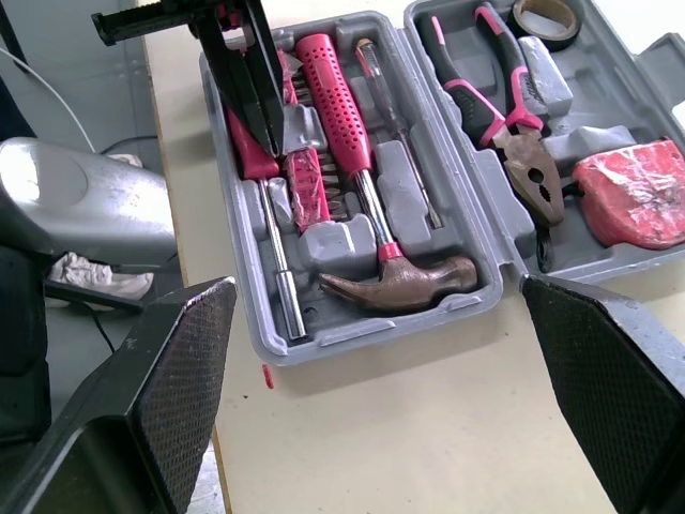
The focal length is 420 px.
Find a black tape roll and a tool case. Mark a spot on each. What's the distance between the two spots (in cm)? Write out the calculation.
Black tape roll: at (519, 29), depth ≈ 26.5 cm
Tool case: at (626, 93), depth ≈ 24.1 cm
Gap in the image plane ≈ 7.3 cm
Depth gap = 26.5 − 24.1 = 2.4 cm
Total distance = √(gap in the image plane² + depth gap²) = √(7.3² + 2.4²) = 7.7 cm
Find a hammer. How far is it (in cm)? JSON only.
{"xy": [408, 288], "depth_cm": 19.8}
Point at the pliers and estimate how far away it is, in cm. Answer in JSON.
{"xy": [529, 165], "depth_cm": 22.2}
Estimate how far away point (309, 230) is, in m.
0.21
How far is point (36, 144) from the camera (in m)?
0.32
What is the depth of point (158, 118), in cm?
25.9
